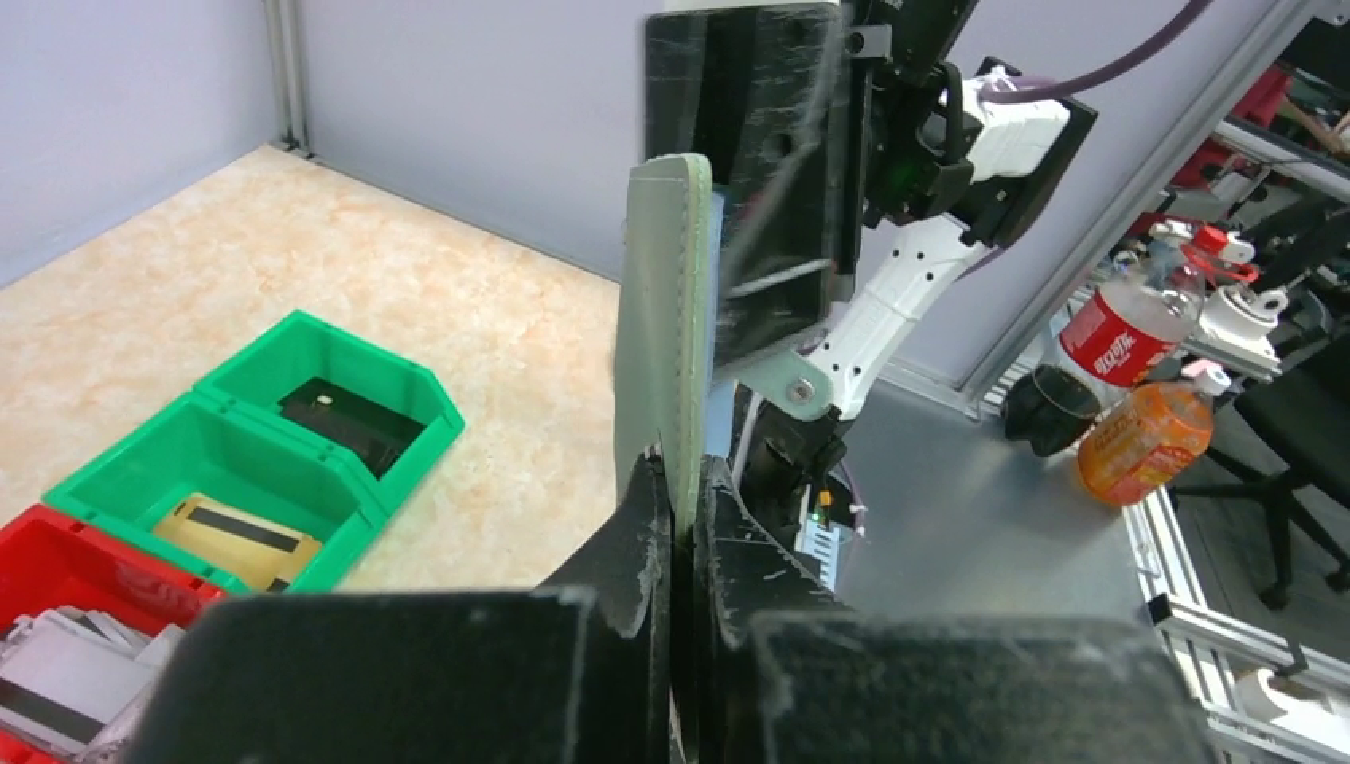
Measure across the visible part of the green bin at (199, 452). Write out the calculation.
Physical size ≈ 18.5 cm
Edge pixels: (122, 443), (359, 555)
Size in pixels = √((359 − 122)² + (555 − 443)²) = 262 px
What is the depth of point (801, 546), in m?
0.701
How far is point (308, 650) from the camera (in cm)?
3.3
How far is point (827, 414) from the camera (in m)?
0.627
